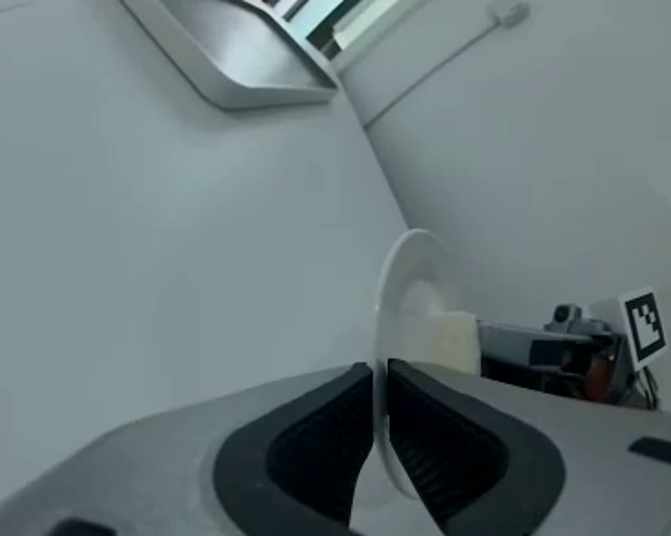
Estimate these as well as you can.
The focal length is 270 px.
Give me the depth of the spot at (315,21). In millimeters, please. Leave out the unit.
1566

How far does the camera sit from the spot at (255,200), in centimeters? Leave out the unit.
24

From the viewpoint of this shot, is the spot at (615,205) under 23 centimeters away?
nope

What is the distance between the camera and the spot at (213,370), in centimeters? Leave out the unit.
15

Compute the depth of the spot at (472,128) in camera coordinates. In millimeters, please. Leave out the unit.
550

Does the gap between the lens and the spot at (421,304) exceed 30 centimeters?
nope

